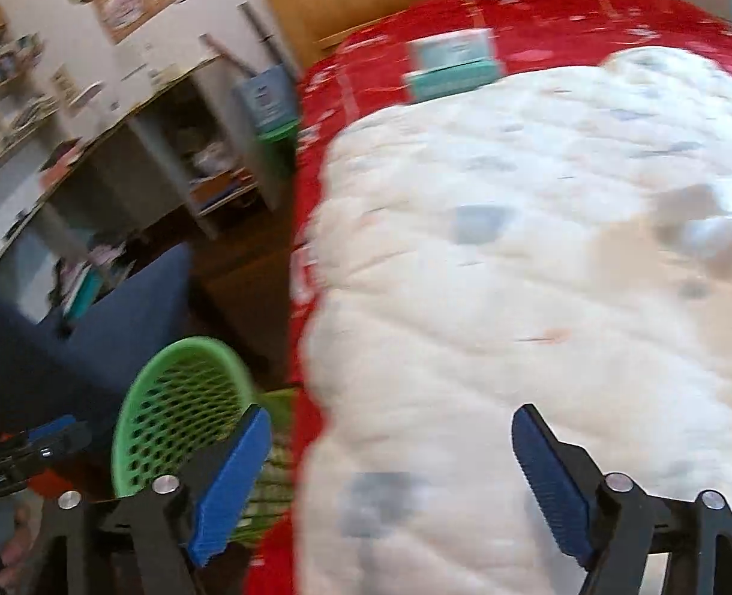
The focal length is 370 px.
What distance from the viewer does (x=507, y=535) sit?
0.409 ft

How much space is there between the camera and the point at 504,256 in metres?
0.226

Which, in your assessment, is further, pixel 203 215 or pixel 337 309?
pixel 203 215

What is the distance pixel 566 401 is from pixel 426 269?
4.82 inches

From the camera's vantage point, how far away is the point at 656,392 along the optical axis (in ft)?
0.429

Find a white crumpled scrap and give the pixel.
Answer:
(708, 232)

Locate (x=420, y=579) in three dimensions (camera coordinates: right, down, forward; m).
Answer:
(0.023, 0.127, 0.130)

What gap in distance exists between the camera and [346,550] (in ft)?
0.520

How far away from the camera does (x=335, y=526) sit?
16.9cm

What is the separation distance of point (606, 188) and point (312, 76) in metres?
1.392

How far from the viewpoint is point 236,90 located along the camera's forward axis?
149.5 centimetres

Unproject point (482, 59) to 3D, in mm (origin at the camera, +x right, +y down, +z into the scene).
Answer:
(181, -388, 487)

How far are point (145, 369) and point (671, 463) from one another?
0.548m

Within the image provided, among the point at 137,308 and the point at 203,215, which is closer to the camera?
the point at 137,308

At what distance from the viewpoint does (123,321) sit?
0.617 meters

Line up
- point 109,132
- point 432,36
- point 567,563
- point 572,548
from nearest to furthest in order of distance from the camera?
point 572,548, point 567,563, point 432,36, point 109,132

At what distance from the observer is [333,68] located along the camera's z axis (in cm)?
114.4

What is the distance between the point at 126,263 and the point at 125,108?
0.935 meters
